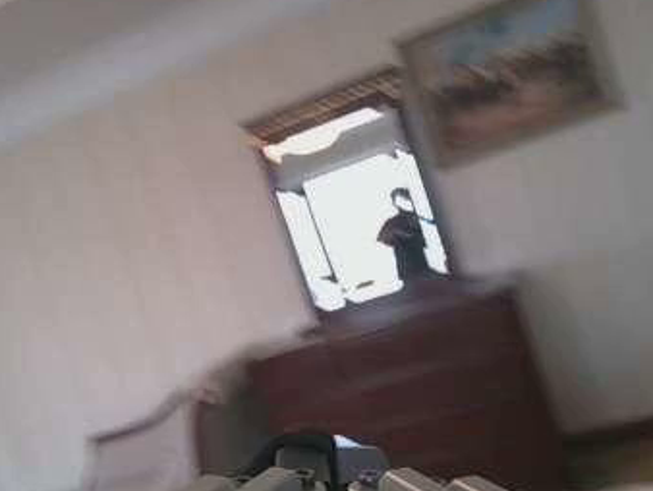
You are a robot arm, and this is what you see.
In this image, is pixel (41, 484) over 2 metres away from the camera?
Yes
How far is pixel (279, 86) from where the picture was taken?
3.57 metres
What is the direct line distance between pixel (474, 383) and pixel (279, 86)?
1.63 metres
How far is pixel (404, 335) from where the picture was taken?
3.03 metres
